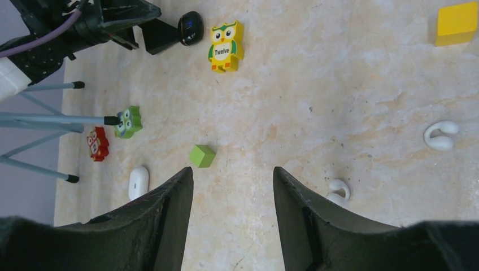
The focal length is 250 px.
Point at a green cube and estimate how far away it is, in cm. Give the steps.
Location: (201, 155)
Opposite edges: (191, 151), (212, 161)
Size in the image = sqrt((212 - 191)**2 + (161 - 151)**2) = 23 px
Actual size ~ 3.4 cm
Distance from the camera = focal length * actual size / size in the image = 250 * 3.4 / 23 = 37.0 cm
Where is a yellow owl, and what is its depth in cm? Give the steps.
Location: (226, 53)
Opposite edges: (226, 23), (226, 70)
Size in the image = 70 - 23 = 47 px
Actual size ~ 7.0 cm
Distance from the camera = focal length * actual size / size in the image = 250 * 7.0 / 47 = 37.2 cm
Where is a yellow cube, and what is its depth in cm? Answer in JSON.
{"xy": [456, 16], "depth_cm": 20.7}
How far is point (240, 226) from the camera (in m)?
0.34
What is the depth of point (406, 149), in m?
0.24
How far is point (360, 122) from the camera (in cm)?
26.3
